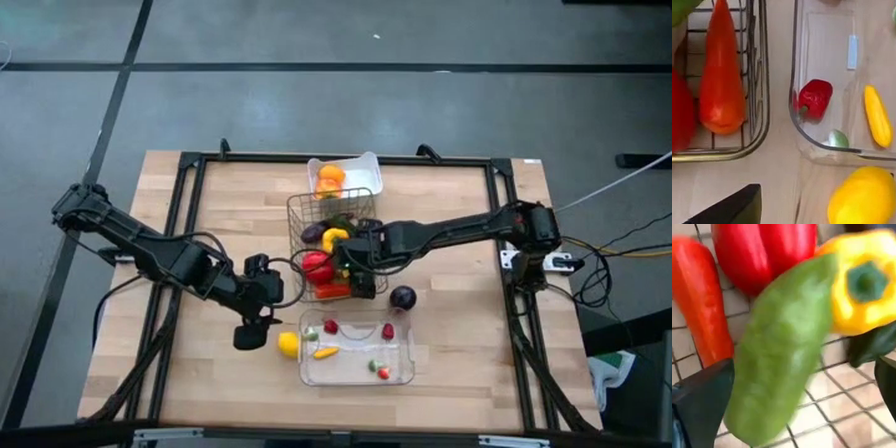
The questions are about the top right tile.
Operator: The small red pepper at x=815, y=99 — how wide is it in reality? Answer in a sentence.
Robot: It's about 2.8 centimeters across.
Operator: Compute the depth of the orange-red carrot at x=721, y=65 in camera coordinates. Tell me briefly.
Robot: 26.7 centimeters from the camera.
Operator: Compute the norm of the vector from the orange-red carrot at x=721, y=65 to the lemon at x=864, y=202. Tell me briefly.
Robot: Estimated: 16.9 centimeters.
